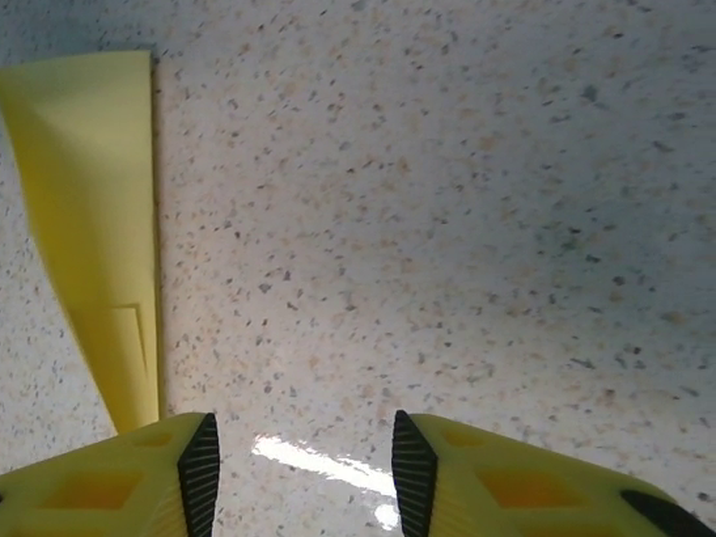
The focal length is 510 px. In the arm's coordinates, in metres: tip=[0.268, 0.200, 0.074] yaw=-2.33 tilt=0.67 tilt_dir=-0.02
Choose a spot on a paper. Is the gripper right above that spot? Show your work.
Paper: at (77, 111)
Where the gripper would land: (412, 367)
Offset right in the image ~ -0.133 m
Offset up in the image ~ 0.094 m
Image right, in the arm's axes = (cos(yaw), sin(yaw)) = (cos(-2.33), sin(-2.33)) = (-0.688, -0.725)
Image up, in the arm's axes = (-sin(yaw), cos(yaw)) = (0.725, -0.688)
Move = offset right * image right + offset up * image up = -0.133 * (-0.688, -0.725) + 0.094 * (0.725, -0.688) = (0.160, 0.032) m
Goal = tip + move = (0.268, 0.200) + (0.160, 0.032) = (0.428, 0.232) m
Distance to move = sqrt(0.160**2 + 0.032**2) = 0.163 m
Lined up (within 0.02 m)? 0.163 >= 0.02, so no
